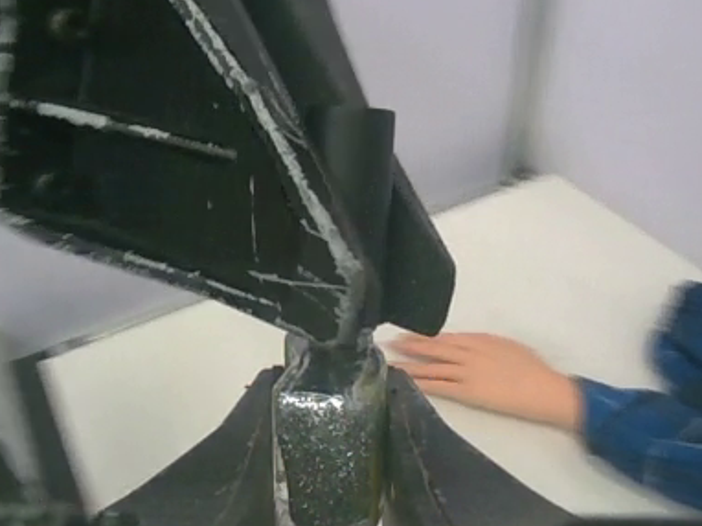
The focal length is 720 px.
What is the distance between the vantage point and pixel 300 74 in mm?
125

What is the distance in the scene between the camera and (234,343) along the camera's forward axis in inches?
29.99

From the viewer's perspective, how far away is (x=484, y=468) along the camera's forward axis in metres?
0.092

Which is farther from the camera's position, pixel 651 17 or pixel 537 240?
pixel 537 240

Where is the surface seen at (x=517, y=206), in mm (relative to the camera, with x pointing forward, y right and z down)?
(945, 217, -72)

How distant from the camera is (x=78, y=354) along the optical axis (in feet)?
2.486

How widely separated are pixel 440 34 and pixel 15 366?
2.019 ft

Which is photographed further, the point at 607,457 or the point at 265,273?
the point at 607,457

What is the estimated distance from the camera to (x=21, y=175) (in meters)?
0.117

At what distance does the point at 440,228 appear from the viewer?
2.984 feet

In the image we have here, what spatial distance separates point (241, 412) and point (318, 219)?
3.4cm

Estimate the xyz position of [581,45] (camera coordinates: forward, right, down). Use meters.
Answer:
(0.883, 0.279, -0.263)

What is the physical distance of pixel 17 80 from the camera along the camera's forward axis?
0.114 m

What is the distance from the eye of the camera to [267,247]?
0.114 metres

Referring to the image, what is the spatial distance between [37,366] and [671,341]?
0.647 meters

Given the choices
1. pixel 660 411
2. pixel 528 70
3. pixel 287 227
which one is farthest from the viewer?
pixel 528 70

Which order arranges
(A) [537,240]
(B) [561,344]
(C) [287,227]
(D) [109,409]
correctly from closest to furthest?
(C) [287,227] → (D) [109,409] → (B) [561,344] → (A) [537,240]

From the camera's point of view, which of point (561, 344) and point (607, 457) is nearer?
point (607, 457)

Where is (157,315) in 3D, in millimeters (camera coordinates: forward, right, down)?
(815, -222, 60)

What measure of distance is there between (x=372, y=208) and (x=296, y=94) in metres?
0.025

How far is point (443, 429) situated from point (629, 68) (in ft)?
2.698

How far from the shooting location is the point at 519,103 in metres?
0.993

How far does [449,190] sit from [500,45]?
0.683 ft
